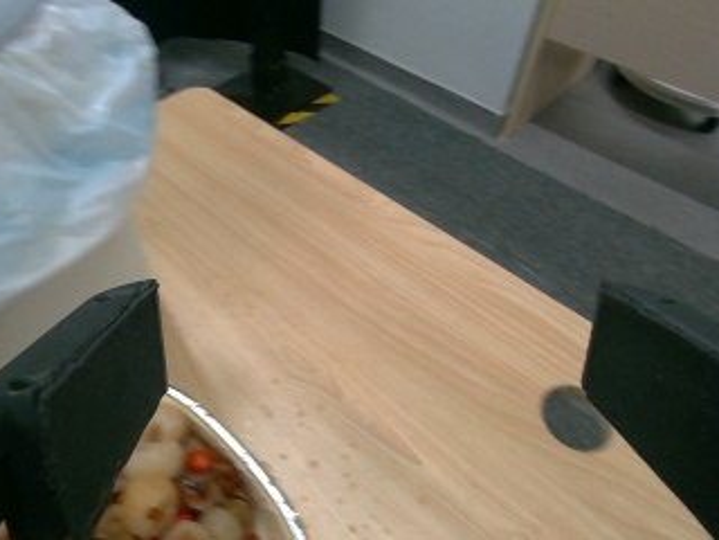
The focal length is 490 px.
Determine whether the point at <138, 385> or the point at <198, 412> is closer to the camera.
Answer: the point at <138, 385>
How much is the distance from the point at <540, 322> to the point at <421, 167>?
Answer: 112 centimeters
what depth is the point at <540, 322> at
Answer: 41 centimeters
